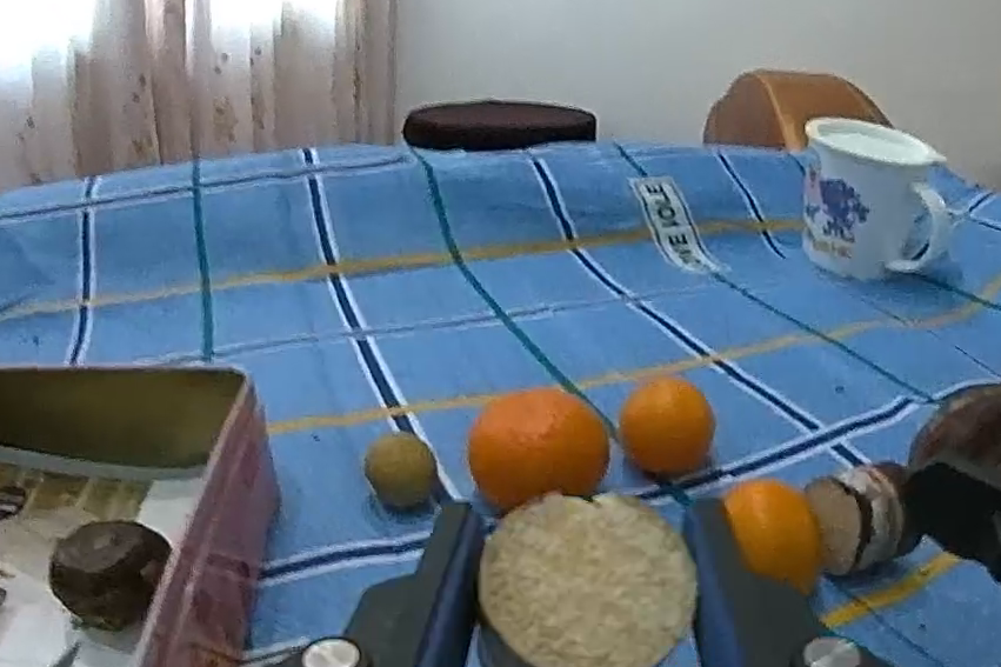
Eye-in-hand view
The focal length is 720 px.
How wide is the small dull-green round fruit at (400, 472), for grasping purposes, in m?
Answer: 0.024 m
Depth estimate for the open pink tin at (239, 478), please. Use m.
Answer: 0.188 m
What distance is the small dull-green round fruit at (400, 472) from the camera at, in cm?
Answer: 23.1 cm
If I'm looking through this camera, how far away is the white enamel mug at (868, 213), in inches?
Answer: 17.9 in
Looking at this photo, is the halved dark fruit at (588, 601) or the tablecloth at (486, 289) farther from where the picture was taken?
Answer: the tablecloth
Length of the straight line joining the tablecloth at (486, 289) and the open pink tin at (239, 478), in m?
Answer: 0.234 m
